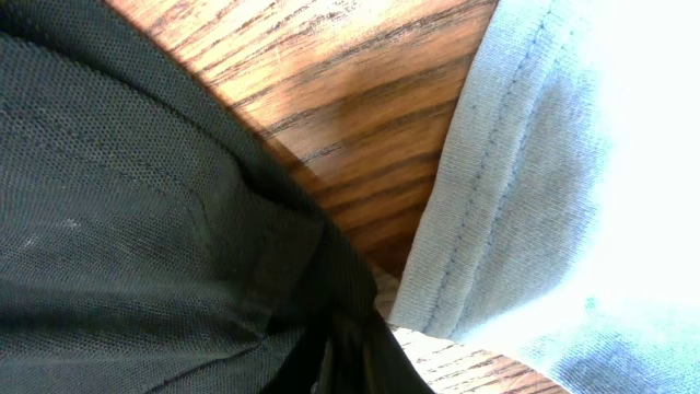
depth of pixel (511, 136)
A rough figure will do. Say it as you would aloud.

eight centimetres

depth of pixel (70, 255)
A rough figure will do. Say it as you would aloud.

nine centimetres

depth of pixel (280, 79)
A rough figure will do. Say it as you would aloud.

eight centimetres

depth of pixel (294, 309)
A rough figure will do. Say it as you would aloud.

nine centimetres

